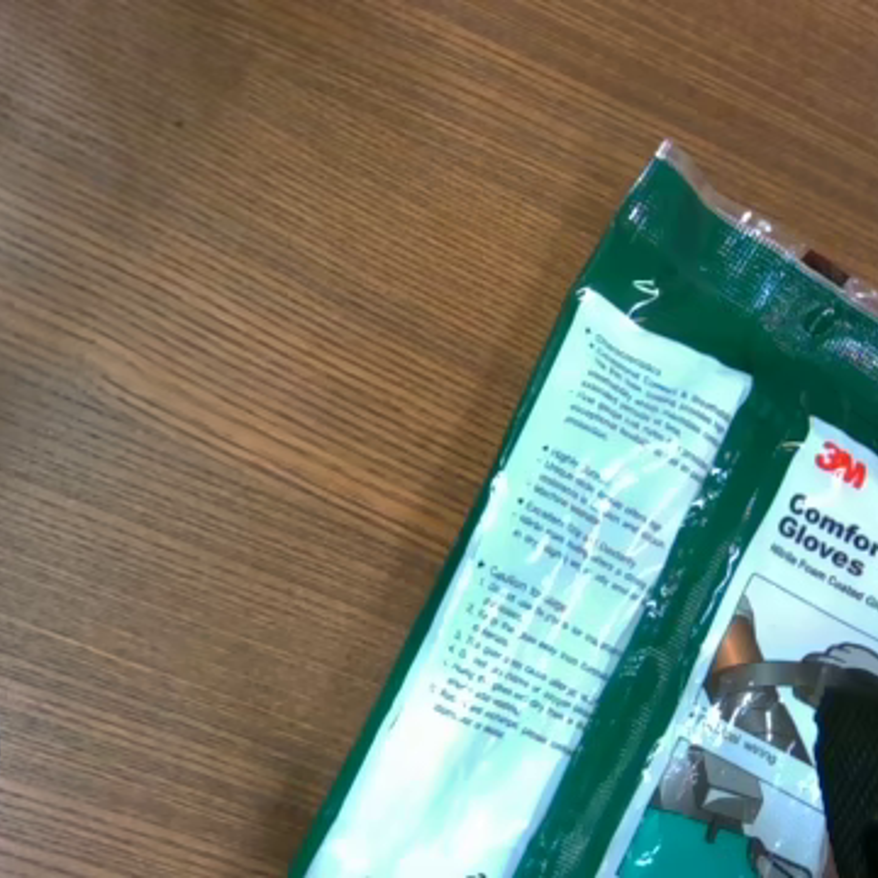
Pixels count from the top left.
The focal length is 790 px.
[request] How far away along the pointing direction is the green pack near [715, 525] from the gripper fingertips?
[reply] 106 mm.
[request] Is the green pack near [715, 525] right of the gripper or left of it?
[reply] Easy: right.
